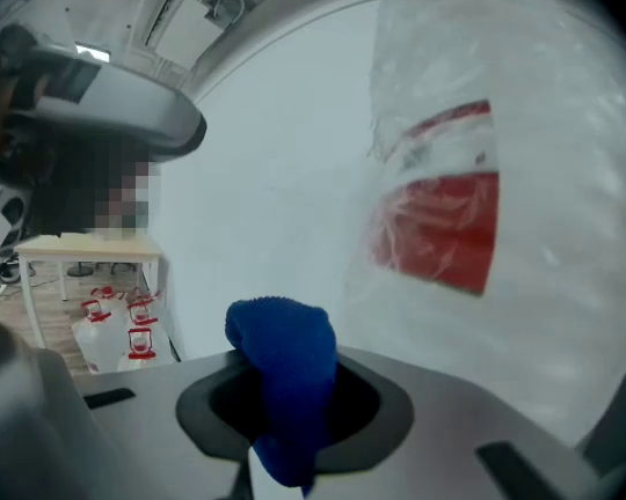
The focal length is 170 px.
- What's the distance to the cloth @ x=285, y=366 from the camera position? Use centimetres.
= 6.3
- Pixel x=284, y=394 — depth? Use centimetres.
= 6.0
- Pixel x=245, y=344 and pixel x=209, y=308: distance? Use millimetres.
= 689
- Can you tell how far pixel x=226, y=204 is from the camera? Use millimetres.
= 590
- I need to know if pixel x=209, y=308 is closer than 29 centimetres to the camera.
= Nope
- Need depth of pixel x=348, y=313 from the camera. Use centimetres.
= 29.3
